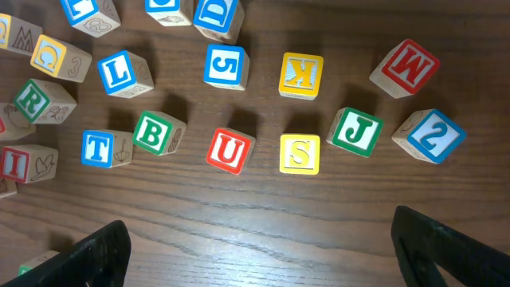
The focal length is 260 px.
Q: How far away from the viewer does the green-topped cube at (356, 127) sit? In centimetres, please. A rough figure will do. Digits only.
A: 19
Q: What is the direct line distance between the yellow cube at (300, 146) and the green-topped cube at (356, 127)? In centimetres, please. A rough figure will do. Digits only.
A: 4
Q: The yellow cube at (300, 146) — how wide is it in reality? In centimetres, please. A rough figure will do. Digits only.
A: 3
